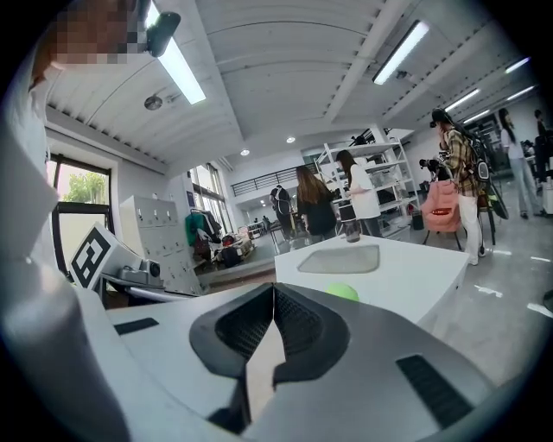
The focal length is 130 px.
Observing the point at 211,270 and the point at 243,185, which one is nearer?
the point at 211,270

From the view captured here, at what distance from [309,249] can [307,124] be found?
9.222 feet

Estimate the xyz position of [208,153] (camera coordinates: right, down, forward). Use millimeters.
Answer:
(-1408, -1382, 2411)

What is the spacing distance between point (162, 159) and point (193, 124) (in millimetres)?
1194

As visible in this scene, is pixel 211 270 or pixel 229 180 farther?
pixel 229 180

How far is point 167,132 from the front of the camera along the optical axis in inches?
61.65

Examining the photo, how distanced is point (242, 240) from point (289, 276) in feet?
10.073

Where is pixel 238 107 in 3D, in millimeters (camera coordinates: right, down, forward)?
(-593, -1807, 1698)

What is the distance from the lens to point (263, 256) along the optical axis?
2828 mm

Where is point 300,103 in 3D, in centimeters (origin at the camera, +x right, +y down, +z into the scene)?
(45.3, -211.7, 190.6)

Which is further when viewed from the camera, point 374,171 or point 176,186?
point 176,186

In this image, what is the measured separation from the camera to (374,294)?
274 millimetres

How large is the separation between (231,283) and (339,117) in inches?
166.10

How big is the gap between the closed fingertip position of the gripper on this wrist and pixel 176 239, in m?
2.462

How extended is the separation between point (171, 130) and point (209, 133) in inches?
27.21

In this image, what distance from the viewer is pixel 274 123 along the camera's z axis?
7.795ft

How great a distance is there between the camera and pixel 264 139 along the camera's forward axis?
2456mm

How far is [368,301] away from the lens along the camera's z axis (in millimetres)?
261

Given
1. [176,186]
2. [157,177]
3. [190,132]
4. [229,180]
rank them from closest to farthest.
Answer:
[190,132] → [157,177] → [176,186] → [229,180]

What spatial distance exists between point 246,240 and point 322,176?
2594 mm

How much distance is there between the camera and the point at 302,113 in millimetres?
2208

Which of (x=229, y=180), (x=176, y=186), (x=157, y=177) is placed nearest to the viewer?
(x=157, y=177)

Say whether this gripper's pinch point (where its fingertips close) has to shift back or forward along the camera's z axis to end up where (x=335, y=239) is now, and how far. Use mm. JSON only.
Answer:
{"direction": "forward", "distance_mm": 769}

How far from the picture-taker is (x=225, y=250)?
2.662 meters

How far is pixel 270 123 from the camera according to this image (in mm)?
2333

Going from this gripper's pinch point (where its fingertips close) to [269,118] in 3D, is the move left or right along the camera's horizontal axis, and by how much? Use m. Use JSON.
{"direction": "left", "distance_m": 0.116}

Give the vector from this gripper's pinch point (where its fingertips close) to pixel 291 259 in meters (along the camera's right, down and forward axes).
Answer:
(0.106, 0.199, 0.673)
